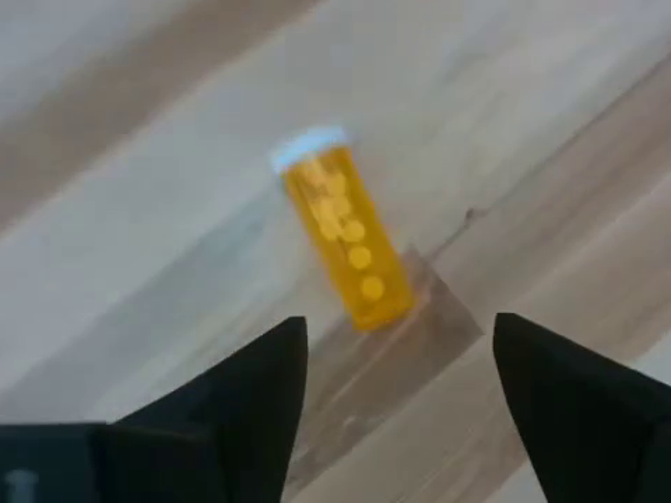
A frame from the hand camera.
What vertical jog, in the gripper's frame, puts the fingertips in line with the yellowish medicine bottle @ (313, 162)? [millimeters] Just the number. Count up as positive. 32
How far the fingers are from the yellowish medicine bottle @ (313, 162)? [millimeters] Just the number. 77
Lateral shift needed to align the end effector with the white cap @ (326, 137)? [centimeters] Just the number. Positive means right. -2.1
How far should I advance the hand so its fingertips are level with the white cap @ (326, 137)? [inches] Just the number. 2.9
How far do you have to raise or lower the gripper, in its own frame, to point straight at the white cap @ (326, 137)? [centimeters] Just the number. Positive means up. 4.0
